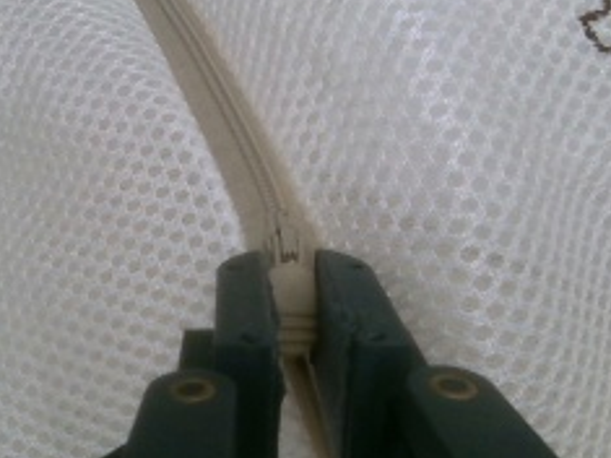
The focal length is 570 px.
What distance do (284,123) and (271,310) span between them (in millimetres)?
49

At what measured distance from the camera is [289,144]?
116mm

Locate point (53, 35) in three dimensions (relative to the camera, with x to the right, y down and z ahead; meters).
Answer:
(-0.066, -0.051, 0.143)

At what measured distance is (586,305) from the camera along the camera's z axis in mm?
133

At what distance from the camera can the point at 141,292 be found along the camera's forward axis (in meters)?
0.10

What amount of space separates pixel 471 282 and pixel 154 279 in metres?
0.07

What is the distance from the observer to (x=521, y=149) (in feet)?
0.42

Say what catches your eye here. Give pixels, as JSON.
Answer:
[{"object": "mesh bag", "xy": [469, 144]}]

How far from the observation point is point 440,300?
10.5cm

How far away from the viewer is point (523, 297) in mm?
125

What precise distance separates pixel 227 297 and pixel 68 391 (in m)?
0.04

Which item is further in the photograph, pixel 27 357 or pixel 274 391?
pixel 27 357

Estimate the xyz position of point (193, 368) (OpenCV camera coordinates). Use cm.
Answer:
(-1.6, 1.9, 7.6)

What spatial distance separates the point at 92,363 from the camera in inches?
4.06

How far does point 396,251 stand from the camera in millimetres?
107

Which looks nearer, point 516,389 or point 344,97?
point 516,389

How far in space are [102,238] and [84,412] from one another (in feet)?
0.11

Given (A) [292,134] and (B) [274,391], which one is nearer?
(B) [274,391]
